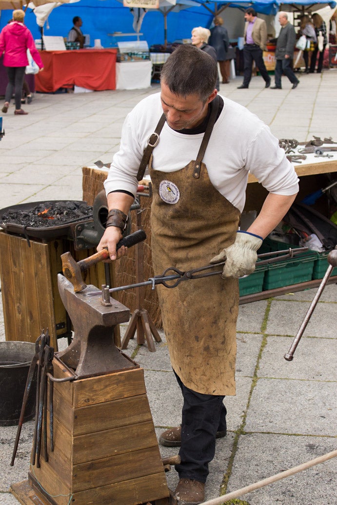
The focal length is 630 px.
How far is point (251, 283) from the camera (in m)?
4.785
